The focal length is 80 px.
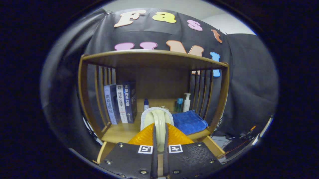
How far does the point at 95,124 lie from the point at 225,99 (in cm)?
55.2

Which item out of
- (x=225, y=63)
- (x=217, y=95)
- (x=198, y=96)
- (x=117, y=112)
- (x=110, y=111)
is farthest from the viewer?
(x=217, y=95)

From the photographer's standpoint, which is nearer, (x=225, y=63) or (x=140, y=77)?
(x=225, y=63)

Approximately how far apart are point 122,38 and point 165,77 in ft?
1.556

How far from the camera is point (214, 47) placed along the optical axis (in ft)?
1.921

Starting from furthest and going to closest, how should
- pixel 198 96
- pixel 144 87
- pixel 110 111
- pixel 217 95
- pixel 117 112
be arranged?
1. pixel 217 95
2. pixel 144 87
3. pixel 198 96
4. pixel 117 112
5. pixel 110 111

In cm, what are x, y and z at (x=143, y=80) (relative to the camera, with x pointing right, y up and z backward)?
(-12.3, 9.4, -53.8)

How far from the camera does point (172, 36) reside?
470 mm

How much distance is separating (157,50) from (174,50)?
419 mm

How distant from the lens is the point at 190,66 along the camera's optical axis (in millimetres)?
390

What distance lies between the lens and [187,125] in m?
0.339

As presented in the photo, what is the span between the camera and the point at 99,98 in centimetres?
28.8

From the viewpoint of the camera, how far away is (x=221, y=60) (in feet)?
2.112

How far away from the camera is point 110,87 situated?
0.342 m

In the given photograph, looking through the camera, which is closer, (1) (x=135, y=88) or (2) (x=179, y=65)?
(2) (x=179, y=65)

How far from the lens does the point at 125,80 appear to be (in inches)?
20.17

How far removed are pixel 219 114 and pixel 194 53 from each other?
1.791ft

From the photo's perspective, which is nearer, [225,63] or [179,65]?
[225,63]

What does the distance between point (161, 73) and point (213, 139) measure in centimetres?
151.3

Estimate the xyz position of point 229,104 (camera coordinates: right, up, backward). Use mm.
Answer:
(953, -179, -825)

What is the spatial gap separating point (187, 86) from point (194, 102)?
161mm

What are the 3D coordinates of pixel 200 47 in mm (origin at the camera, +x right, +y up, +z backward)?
(334, 448, -542)

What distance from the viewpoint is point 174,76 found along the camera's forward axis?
22.67 inches
